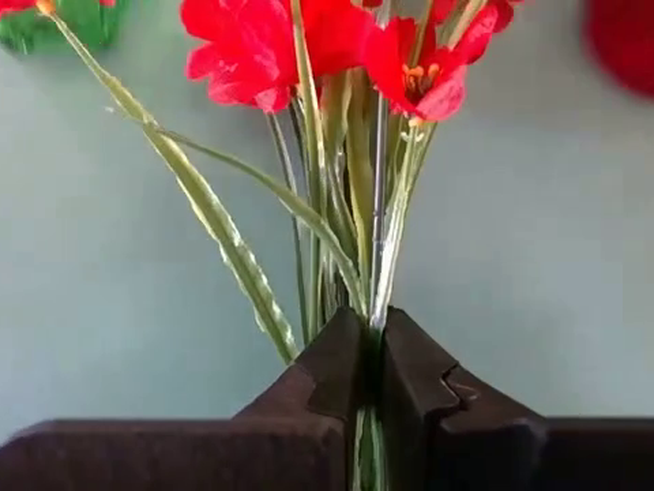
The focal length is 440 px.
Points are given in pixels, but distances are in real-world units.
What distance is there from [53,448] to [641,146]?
18.7cm

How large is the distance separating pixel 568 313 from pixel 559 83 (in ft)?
0.267

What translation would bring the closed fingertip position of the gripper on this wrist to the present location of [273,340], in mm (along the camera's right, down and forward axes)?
(-26, 10, 32)

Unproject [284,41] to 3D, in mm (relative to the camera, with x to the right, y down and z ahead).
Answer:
(-10, -49, 105)

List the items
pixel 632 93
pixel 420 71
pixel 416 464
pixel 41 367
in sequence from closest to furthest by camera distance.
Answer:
1. pixel 416 464
2. pixel 420 71
3. pixel 41 367
4. pixel 632 93

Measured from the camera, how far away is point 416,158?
11.5 centimetres

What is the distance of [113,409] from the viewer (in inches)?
5.40

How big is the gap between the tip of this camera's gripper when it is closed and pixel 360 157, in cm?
4.3

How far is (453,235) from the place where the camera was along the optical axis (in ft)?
0.490

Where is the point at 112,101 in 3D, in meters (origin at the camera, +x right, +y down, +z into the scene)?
(-0.075, -0.050, 0.152)

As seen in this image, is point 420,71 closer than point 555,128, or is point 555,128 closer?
point 420,71

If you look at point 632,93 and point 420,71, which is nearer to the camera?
point 420,71

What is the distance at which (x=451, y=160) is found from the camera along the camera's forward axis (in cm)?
15.3

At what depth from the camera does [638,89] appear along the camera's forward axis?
0.153 m

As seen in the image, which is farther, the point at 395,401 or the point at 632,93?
the point at 632,93

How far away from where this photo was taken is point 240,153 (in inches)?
5.94

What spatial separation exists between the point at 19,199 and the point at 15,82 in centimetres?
4.3

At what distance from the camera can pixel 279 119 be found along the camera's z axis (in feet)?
0.494

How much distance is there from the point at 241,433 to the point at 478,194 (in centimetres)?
13.5

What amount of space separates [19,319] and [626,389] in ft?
0.651

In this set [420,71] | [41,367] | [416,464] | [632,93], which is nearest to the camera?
[416,464]

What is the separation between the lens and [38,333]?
0.458 feet

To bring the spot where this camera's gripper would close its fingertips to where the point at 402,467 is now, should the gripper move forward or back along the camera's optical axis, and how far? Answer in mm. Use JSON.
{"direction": "back", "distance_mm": 37}

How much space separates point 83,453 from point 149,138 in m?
0.134

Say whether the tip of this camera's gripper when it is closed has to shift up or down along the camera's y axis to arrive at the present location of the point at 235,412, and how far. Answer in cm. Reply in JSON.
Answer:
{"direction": "down", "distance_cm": 3.3}

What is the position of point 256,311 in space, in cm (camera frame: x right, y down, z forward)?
(-2.2, 2.1, 14.0)

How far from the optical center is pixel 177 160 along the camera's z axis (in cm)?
14.8
